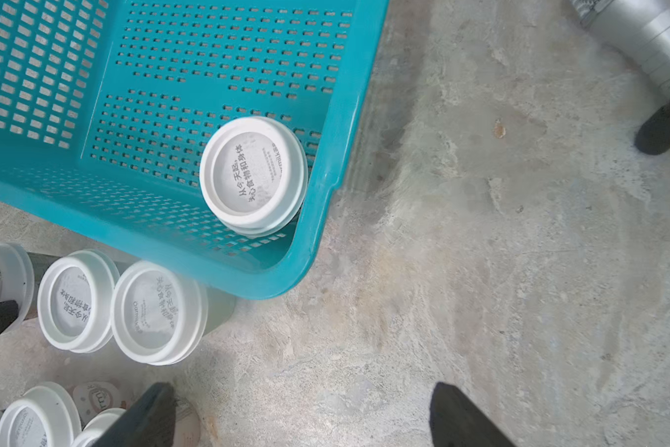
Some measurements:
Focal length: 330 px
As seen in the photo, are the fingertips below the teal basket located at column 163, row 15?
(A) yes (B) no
(A) yes
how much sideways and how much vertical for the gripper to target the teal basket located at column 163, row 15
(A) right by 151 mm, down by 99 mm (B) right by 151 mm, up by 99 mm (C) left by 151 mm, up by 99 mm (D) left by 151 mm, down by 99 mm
(C) left by 151 mm, up by 99 mm
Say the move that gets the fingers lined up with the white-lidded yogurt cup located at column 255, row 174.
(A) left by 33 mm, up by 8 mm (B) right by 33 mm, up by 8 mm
(A) left by 33 mm, up by 8 mm
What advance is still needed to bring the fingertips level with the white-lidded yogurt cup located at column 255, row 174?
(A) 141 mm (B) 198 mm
(A) 141 mm
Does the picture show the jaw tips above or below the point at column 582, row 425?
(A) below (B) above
(B) above
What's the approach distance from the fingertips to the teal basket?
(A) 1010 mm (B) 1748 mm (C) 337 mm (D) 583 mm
(C) 337 mm
